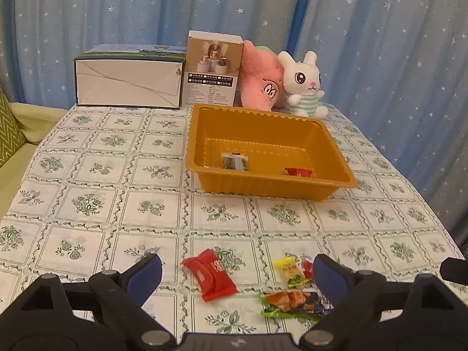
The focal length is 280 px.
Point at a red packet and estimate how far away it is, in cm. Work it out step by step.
Pixel: (213, 279)
Opposite edges: (197, 255), (222, 297)
Span in pixels = √((222 − 197)² + (297 − 255)²) = 49 px
Real span ≈ 5.5 cm
Depth = focal length × real span / span in pixels = 280 × 5.5 / 49 = 31.4 cm
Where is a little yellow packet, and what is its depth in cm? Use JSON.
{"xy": [291, 272], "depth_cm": 32.6}
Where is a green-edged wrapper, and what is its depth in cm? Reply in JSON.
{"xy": [291, 303], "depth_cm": 28.3}
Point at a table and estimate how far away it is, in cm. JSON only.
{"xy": [103, 193], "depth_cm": 38.8}
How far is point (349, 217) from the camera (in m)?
0.444
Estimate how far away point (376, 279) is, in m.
0.087
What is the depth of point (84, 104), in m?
0.586
